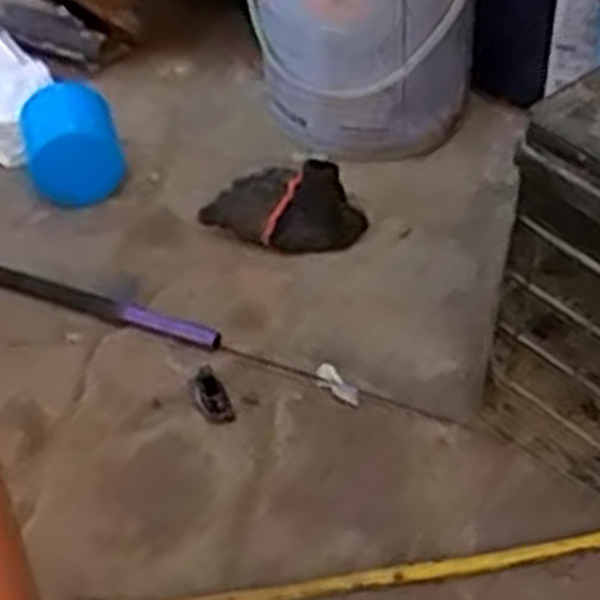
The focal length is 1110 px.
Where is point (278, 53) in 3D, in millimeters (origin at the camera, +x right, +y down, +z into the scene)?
(-14, -174, 827)

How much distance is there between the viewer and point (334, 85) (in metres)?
0.800

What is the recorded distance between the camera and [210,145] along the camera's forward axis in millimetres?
870

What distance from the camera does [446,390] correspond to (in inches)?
26.01

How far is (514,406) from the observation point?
24.03 inches

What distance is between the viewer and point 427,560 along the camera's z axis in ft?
1.843

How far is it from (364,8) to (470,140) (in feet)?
0.507

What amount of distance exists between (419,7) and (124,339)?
0.957 ft

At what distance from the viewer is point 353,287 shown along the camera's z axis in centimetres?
75.0

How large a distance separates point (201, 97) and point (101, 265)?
0.189m

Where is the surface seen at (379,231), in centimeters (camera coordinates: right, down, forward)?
(5.6, -4.7, 78.2)

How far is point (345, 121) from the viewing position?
825 millimetres

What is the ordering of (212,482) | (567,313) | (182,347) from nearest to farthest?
1. (567,313)
2. (212,482)
3. (182,347)

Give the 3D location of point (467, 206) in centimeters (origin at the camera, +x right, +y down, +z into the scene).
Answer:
(12.1, -6.7, 80.5)

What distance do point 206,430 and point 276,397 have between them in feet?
0.159

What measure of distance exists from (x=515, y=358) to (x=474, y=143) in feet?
1.028

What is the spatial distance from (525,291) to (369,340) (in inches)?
6.73

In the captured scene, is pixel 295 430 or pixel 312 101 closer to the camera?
pixel 295 430

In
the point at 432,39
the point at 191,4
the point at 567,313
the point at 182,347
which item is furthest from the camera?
the point at 191,4

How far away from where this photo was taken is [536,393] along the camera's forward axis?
588 mm

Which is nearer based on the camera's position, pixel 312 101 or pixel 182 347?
pixel 182 347

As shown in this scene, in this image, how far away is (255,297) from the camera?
74.3 cm

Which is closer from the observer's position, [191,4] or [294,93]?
[294,93]
